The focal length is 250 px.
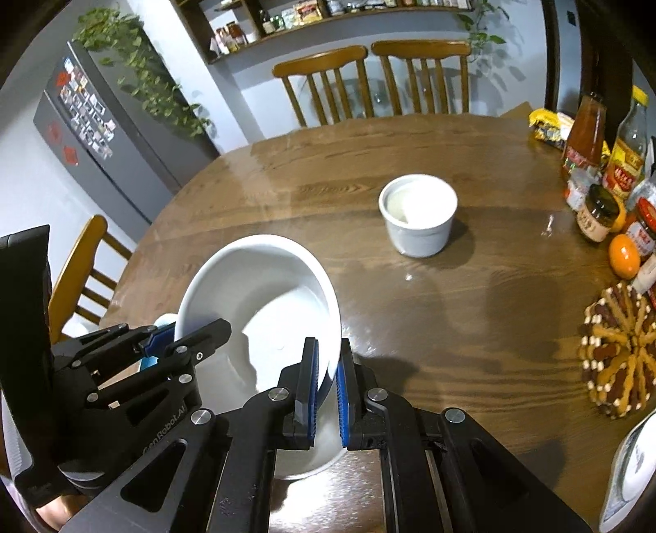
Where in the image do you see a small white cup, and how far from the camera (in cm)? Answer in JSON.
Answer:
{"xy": [417, 213], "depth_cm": 27.6}

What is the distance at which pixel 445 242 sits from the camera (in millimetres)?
270

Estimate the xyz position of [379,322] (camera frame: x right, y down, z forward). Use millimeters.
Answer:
(55, 43, 255)

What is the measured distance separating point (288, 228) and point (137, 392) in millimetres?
313

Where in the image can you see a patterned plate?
[627, 471]

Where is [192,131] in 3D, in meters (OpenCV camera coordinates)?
(-0.745, -0.836, 1.092)

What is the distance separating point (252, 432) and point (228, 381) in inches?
4.50

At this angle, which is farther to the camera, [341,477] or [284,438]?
[341,477]

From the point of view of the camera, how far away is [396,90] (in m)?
0.848

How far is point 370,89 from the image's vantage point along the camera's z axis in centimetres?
100.7

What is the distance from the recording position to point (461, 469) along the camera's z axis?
0.042 metres

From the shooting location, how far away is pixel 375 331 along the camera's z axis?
0.823ft

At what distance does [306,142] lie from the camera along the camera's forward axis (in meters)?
0.509

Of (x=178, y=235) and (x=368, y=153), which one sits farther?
(x=178, y=235)

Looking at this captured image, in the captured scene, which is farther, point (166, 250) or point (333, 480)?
point (166, 250)

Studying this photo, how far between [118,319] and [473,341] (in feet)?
2.024

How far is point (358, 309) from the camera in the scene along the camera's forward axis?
0.270 meters

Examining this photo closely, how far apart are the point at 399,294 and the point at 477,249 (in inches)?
4.51

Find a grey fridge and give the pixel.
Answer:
(102, 135)

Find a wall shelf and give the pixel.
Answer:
[362, 13]

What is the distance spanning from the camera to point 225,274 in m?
0.153
